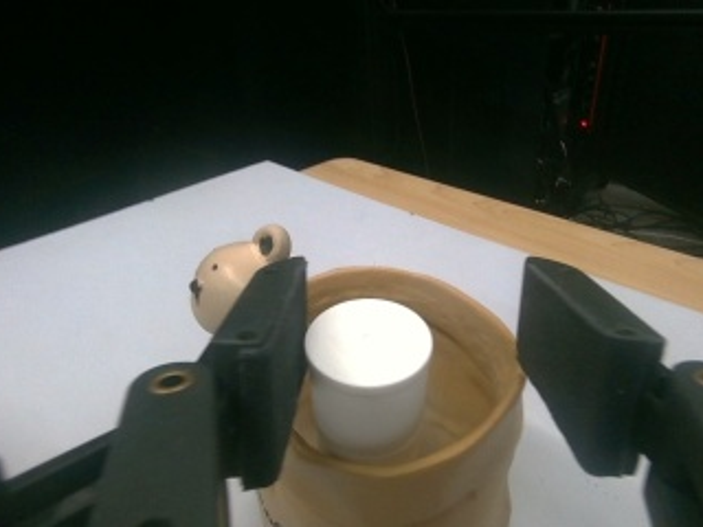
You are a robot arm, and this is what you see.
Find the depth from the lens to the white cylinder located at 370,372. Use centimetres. About 8.2 centimetres from the camera.
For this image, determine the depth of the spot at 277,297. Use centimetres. 8.0 centimetres.
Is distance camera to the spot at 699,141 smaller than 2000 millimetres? yes
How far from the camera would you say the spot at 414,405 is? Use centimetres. About 8.7 centimetres from the camera.
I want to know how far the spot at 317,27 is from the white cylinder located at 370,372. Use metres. That's roughly 1.274 metres.
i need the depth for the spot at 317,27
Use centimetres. The camera is 119.6 centimetres from the spot at 317,27.
